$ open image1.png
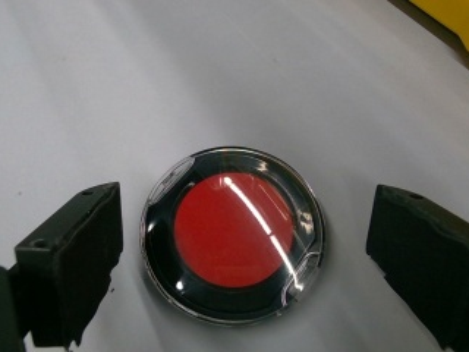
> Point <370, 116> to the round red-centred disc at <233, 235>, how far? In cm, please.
Around 8.0 centimeters
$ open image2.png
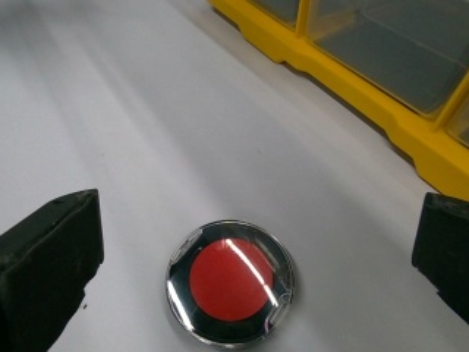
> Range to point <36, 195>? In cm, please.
Around 19.4 centimeters
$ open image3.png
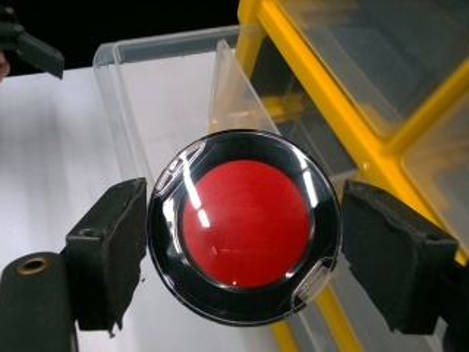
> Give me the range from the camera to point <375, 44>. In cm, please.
Around 14.2 centimeters
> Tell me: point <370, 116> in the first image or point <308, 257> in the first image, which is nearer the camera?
Point <308, 257> in the first image
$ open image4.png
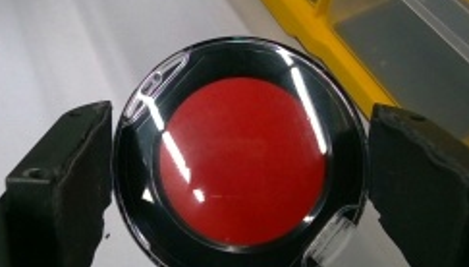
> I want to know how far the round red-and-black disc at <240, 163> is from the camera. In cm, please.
Around 8.6 centimeters
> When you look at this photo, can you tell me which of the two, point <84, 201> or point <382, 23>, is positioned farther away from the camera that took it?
Point <382, 23>
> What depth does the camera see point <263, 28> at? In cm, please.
Around 30.1 centimeters
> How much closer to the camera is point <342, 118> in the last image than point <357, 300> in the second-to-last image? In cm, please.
9.9 centimeters
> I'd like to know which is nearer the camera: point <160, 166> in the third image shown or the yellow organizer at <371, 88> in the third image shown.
The yellow organizer at <371, 88> in the third image shown
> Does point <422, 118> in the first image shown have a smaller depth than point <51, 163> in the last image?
No
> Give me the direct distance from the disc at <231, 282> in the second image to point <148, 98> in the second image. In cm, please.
Around 15.7 centimeters
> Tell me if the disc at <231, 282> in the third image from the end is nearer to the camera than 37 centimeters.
Yes
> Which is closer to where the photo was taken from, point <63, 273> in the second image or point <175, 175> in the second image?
Point <63, 273> in the second image
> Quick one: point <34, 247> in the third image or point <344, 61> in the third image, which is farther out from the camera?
Point <34, 247> in the third image
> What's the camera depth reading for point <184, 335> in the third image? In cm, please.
Around 28.2 centimeters
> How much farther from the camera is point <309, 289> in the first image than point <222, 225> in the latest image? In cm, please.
2.3 centimeters
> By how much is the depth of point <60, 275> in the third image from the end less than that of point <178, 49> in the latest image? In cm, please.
21.8 centimeters
